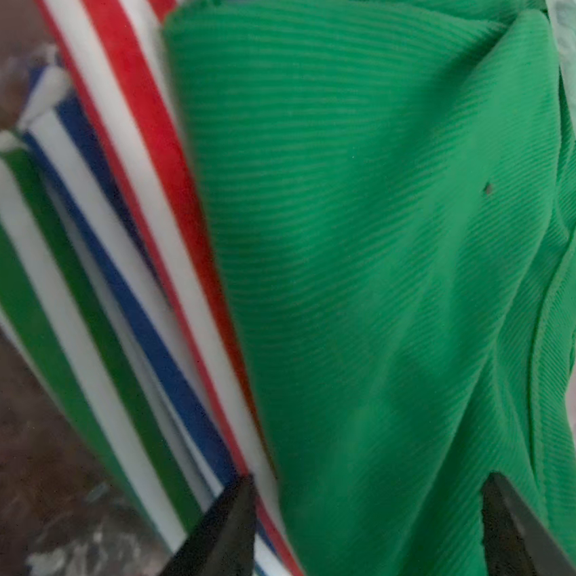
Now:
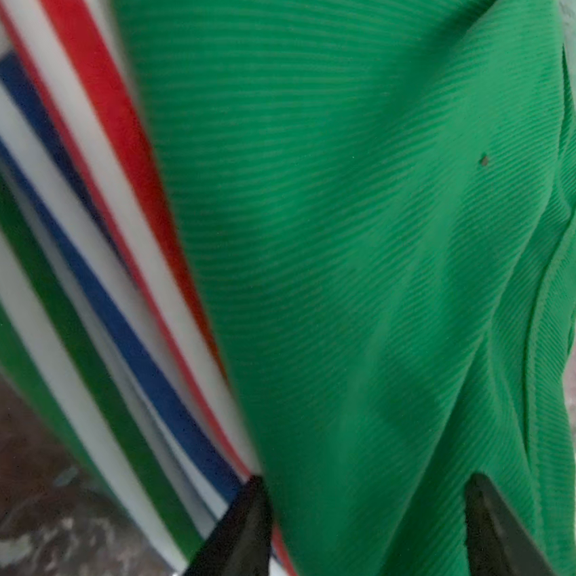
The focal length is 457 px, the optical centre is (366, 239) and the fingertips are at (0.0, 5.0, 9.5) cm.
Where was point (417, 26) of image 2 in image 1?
[428, 68]
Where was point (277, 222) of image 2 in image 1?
[305, 250]
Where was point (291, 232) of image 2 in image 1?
[317, 259]
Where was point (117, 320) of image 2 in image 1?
[153, 340]
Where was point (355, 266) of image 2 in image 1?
[373, 290]
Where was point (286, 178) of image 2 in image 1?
[314, 210]
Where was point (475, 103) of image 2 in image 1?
[480, 137]
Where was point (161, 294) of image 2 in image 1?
[194, 316]
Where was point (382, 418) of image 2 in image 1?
[393, 429]
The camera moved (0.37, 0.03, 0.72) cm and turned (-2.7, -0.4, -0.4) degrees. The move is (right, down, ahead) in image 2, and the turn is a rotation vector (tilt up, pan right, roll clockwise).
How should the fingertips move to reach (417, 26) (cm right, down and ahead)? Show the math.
Same point in image 1: (428, 68)
Lens distortion: small, but non-square pixels can throw off triangulation
Depth by eye: about 9.5 cm
Right of the camera: about 1.1 cm
Down from the camera: about -4.1 cm
From the fingertips = (right, down, depth) - fingertips = (1.1, -4.1, 9.5) - (0.0, 5.0, 9.5) = (1.1, -9.1, 0.0) cm
Between the fingers? no
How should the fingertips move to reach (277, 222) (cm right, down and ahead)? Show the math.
Same point in image 1: (305, 250)
Lens distortion: small
With the camera's turn undone = (305, 250) rotated by (2.7, 0.4, 0.4) degrees = (308, 228)
Parallax in x = 308 - 277 = 31 px
Pixels from centre = 308 - 366 = -58 px
Depth = (focal length * move right - pixels from centre * move ahead) / parallax = (457 * 0.37 - (-58) * 0.72) / 31 = (169.09 - (-41.76)) / 31 = 210.85 / 31 = 6.8 cm
Right of the camera = (x - centre x) * depth / focal length = (277 - 366) * 6.8 / 457 = -1.3 cm
Down from the camera = (y - centre y) * depth / focal length = (222 - 239) * 6.8 / 457 = -0.3 cm
From the fingertips = (right, down, depth) - fingertips = (-1.3, -0.3, 6.8) - (0.0, 5.0, 9.5) = (-1.3, -5.3, -2.7) cm
Between the fingers? no
